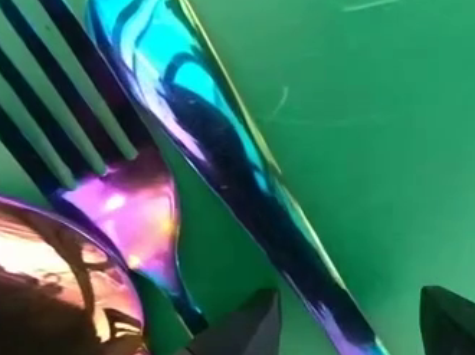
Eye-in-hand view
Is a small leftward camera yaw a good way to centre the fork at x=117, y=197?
Yes.
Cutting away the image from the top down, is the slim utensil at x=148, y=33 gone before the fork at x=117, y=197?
Yes.
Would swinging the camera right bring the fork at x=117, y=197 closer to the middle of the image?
No.
